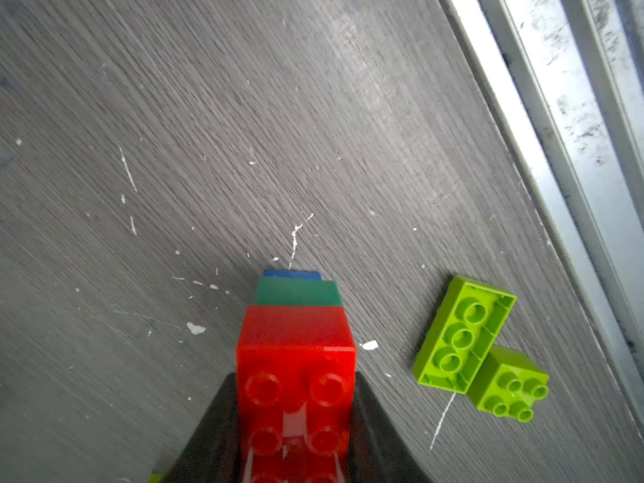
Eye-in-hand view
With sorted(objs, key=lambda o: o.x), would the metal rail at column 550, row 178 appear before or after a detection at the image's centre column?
after
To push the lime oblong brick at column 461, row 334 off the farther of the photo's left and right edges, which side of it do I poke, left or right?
right
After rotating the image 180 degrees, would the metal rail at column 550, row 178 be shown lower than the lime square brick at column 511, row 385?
yes
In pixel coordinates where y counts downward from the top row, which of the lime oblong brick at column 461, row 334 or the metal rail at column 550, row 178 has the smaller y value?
the metal rail
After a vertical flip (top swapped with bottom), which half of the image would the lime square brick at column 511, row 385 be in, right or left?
right
